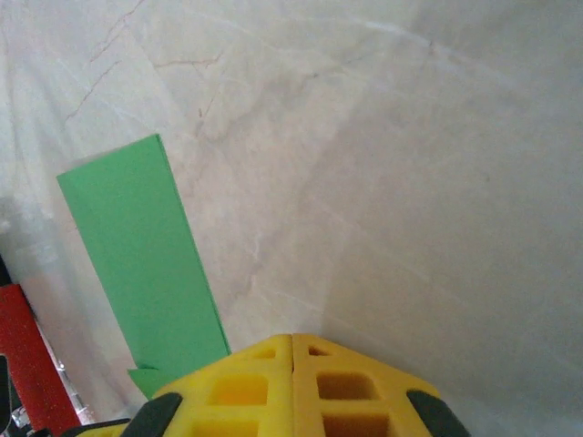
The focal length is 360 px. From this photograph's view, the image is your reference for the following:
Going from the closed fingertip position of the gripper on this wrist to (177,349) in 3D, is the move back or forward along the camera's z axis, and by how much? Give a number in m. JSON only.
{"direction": "forward", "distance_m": 0.060}

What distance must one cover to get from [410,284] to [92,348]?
267mm

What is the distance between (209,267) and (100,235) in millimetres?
86

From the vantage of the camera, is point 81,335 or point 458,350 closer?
point 458,350

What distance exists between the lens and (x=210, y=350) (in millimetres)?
132

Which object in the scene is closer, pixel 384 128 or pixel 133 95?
pixel 384 128

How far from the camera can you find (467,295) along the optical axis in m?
0.061

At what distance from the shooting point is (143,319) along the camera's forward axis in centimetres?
16.8

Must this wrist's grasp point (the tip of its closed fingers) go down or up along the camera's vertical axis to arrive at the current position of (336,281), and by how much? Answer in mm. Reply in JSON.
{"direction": "up", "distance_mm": 21}

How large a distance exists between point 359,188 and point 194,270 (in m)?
0.073

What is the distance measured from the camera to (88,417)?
1.247ft

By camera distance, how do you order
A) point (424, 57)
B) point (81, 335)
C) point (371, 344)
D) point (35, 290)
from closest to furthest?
point (424, 57) < point (371, 344) < point (81, 335) < point (35, 290)

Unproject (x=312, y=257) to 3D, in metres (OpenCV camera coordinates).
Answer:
(0.006, 0.009, 0.082)

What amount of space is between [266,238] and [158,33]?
60 mm

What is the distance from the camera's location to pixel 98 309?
0.705 feet

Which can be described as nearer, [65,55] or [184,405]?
[184,405]

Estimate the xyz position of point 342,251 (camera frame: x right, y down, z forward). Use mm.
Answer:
(12, 7, 76)

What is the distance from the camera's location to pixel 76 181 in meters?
0.167

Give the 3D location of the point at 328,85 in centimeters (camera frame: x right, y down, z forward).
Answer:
(0.8, -2.5, 6.5)

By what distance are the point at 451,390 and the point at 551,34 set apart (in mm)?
62

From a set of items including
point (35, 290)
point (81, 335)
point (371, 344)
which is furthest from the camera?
point (35, 290)

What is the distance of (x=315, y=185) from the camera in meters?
0.075

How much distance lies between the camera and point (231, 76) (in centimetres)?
8.0

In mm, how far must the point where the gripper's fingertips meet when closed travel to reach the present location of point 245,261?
28

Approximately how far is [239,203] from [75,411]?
423mm

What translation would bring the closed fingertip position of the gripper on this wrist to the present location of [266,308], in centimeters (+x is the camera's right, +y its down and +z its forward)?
(-0.7, -1.0, 0.8)

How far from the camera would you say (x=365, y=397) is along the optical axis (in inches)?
2.75
